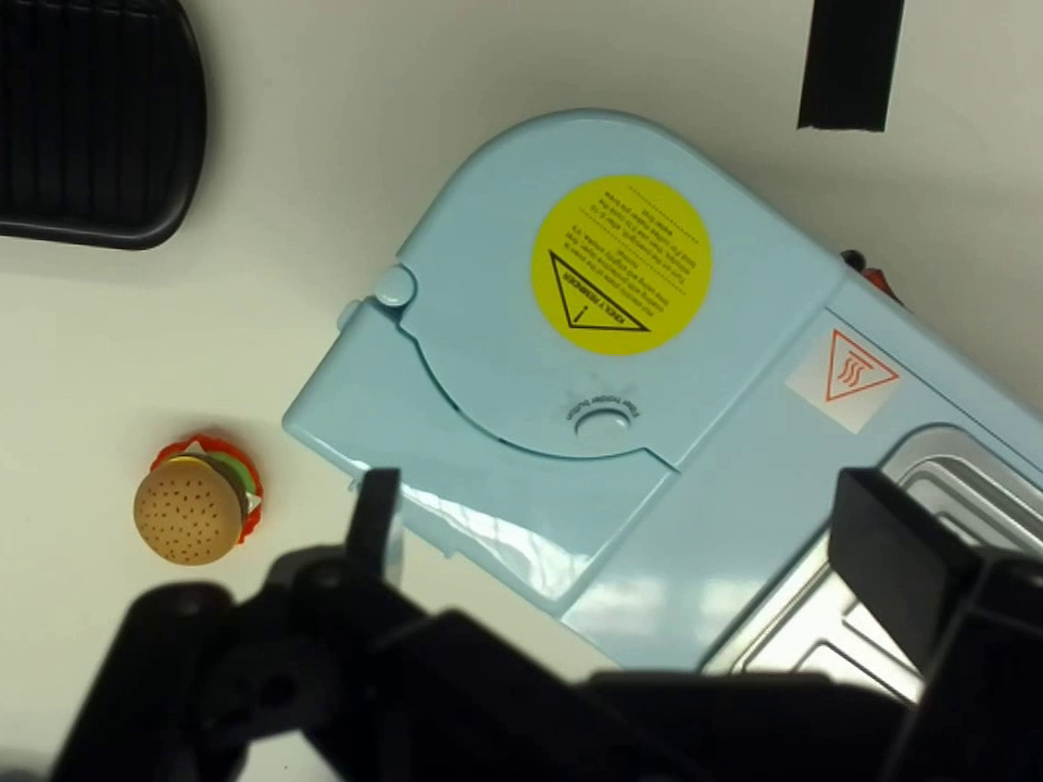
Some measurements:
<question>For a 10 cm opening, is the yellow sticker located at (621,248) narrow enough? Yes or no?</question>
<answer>Yes</answer>
